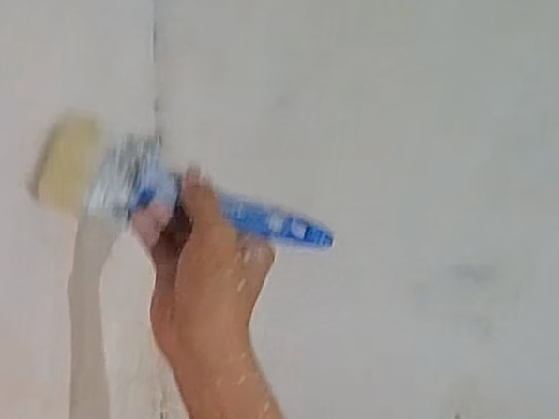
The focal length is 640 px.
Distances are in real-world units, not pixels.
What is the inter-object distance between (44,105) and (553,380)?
2.359ft

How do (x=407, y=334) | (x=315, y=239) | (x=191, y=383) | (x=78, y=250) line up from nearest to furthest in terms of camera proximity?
(x=191, y=383), (x=315, y=239), (x=78, y=250), (x=407, y=334)

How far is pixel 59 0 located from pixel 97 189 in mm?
122

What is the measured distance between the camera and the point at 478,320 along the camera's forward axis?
0.773 meters

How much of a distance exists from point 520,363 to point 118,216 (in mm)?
637

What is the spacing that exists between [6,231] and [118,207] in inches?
2.89

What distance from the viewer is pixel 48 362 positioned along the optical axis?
0.499 metres

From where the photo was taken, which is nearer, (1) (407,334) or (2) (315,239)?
(2) (315,239)

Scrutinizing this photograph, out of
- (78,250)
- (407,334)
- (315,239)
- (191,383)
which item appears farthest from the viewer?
(407,334)

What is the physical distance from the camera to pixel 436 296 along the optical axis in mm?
767

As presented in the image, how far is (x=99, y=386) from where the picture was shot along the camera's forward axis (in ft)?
2.185

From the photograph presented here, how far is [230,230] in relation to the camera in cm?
39.3

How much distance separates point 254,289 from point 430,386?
0.547 m

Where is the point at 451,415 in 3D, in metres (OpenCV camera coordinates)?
(0.230, 0.286, 0.924)

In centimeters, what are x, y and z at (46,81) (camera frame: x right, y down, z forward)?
(-15.0, -8.3, 40.1)

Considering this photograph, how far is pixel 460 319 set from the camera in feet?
2.531

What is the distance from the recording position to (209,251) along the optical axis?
0.382 meters

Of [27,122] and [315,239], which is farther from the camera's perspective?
[315,239]

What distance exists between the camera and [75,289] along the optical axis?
1.730 ft

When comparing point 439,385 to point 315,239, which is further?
point 439,385

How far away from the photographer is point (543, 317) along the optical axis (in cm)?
80.3

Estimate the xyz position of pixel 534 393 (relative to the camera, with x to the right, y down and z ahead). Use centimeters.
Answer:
(31.5, 23.7, 87.9)

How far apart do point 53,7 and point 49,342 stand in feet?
0.847
